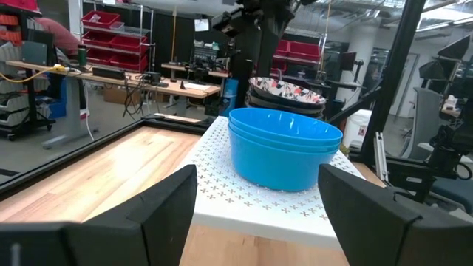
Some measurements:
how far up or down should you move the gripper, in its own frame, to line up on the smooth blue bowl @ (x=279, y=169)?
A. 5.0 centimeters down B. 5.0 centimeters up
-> A. 5.0 centimeters down
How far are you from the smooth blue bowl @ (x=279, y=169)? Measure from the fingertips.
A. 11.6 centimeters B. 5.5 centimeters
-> A. 11.6 centimeters
